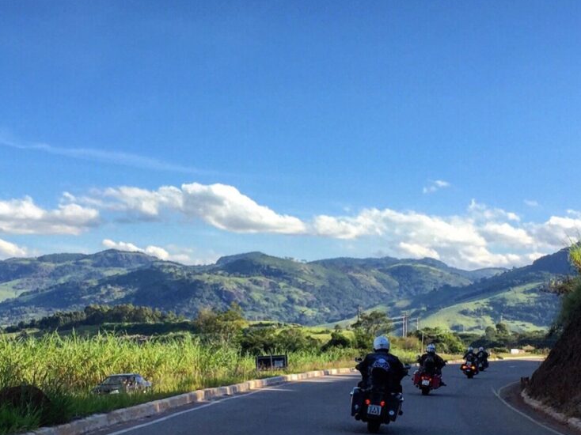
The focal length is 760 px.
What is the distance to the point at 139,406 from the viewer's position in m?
15.6

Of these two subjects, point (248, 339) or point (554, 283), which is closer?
point (554, 283)

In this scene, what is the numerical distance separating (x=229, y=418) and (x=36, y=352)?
20.0 ft

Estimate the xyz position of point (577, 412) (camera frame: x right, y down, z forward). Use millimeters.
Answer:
(6407, 4361, 16898)

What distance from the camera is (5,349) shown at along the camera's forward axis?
58.7ft

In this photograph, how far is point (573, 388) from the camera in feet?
64.4

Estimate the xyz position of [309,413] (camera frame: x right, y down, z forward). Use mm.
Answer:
(425, 4481, 17205)

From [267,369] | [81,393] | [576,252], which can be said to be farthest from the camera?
[267,369]

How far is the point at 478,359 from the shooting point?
2031 inches

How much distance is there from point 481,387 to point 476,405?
37.8 feet

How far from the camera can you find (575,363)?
827 inches

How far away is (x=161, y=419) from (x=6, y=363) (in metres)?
4.44

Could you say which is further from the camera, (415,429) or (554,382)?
(554,382)

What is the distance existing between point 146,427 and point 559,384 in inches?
514

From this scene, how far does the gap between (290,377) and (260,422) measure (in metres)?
20.9

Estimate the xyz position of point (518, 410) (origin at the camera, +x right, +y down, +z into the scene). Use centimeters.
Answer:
(637, 540, 2116)

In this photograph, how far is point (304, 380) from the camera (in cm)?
3630

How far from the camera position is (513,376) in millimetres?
47028

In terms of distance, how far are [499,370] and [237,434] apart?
4799cm

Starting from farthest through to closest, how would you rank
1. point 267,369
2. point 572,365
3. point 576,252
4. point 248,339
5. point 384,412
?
point 248,339
point 267,369
point 576,252
point 572,365
point 384,412

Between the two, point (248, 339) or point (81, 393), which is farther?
point (248, 339)

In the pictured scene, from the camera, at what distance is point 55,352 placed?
64.5 ft

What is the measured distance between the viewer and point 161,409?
668 inches
